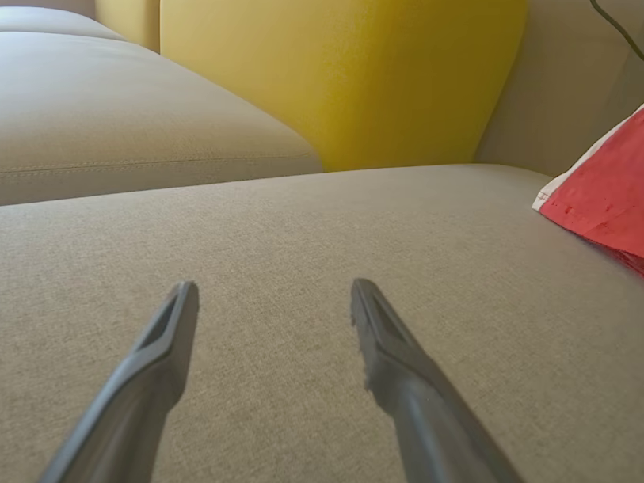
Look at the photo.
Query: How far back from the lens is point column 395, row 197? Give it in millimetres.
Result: The depth is 375 millimetres.
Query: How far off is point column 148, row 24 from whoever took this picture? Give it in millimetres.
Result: Maybe 1409 millimetres.
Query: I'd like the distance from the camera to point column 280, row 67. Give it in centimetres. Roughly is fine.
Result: Depth: 78 centimetres.
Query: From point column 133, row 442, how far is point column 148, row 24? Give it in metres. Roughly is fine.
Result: Just about 1.71 metres.
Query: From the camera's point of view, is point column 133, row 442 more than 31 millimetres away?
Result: yes
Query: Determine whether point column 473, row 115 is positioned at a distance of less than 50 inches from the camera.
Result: yes
